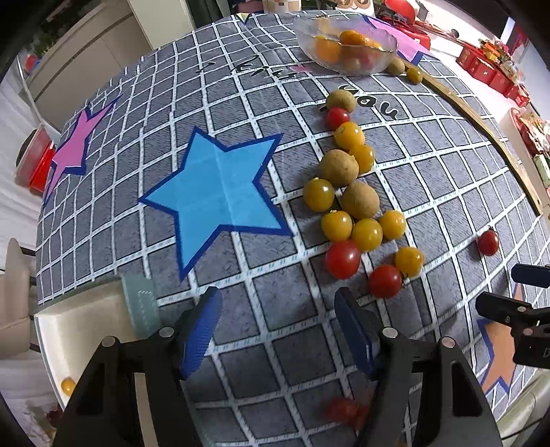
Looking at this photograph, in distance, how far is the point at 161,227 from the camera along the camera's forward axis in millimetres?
153

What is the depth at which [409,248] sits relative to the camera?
12.0cm

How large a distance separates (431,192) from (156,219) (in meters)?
0.232

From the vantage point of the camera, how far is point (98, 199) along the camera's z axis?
6.72 inches

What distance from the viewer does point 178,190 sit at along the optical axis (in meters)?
0.160

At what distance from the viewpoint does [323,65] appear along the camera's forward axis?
0.180 meters

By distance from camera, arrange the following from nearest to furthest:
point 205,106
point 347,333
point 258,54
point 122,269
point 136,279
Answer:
point 347,333
point 136,279
point 122,269
point 205,106
point 258,54

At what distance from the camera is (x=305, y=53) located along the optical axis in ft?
0.604

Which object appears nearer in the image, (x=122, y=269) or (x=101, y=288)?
(x=101, y=288)

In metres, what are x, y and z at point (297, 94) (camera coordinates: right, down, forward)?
(0.020, -0.141, 0.179)

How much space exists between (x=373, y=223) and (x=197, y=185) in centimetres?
13.4

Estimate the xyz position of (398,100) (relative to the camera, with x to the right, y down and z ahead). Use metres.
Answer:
(0.132, -0.145, 0.168)

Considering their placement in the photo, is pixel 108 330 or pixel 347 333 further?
pixel 108 330

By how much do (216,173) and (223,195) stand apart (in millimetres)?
22

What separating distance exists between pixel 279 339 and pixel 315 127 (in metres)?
0.168

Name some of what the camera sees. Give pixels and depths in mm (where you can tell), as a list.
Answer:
- yellow tomato (68, 385)
- blue star (220, 196): 155 mm
- glass bowl (347, 44)
- pink star (74, 148)
- white tray (78, 319)

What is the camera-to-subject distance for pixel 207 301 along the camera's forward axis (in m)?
0.099

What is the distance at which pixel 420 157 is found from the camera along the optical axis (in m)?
0.151
